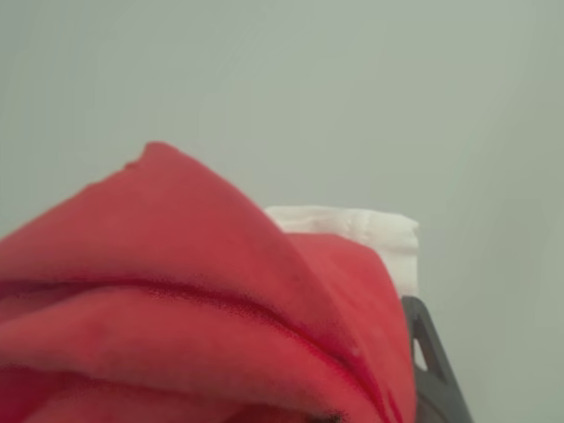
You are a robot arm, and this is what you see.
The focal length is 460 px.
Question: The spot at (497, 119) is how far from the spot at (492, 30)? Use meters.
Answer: 0.105

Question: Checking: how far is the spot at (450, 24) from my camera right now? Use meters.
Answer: 0.494

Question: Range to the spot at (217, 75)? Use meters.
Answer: 0.492

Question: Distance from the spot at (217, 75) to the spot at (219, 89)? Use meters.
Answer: 0.014

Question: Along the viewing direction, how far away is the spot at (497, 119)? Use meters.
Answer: 0.534

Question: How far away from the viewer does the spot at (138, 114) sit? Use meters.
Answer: 0.498

